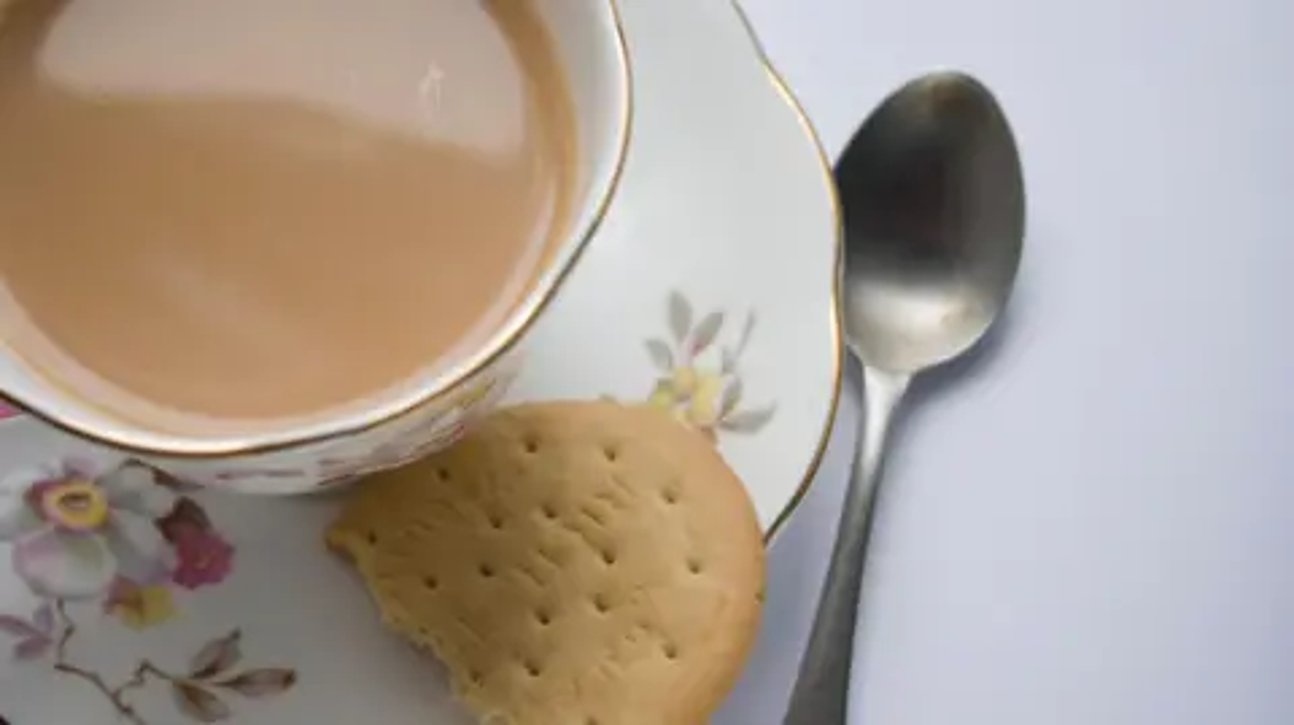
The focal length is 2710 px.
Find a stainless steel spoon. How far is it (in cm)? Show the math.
Location: (909, 300)
Edges: (812, 720), (963, 74)
Apparent size = √((963 − 812)² + (720 − 74)²) = 663 px
Real size ≈ 10.5 cm
Depth = focal length × real size / apparent size = 2710 × 10.5 / 663 = 42.9 cm
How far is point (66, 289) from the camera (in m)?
0.38
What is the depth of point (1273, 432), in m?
0.42
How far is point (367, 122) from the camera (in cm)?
38.7
